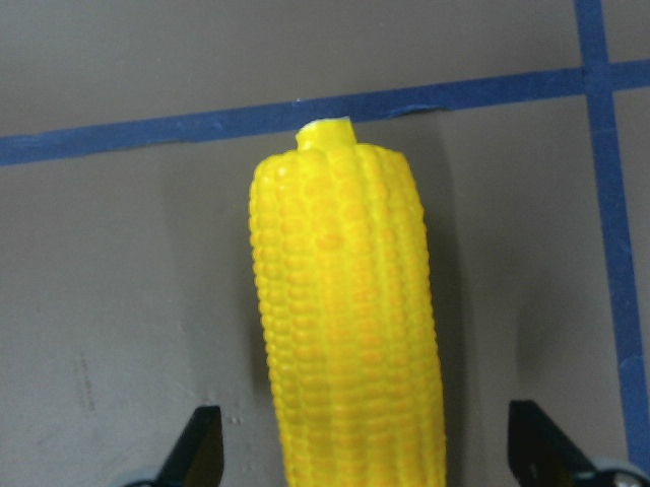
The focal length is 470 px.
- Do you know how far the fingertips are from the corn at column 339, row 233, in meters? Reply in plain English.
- The gap between the jaw tips and the corn at column 339, row 233 is about 0.075 meters.
